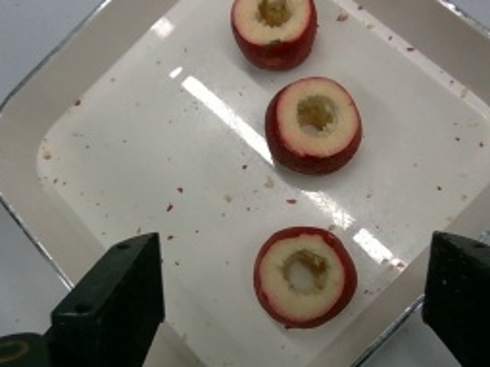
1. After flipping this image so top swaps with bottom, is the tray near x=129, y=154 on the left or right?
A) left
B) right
A
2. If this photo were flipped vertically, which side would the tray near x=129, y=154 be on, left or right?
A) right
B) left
B
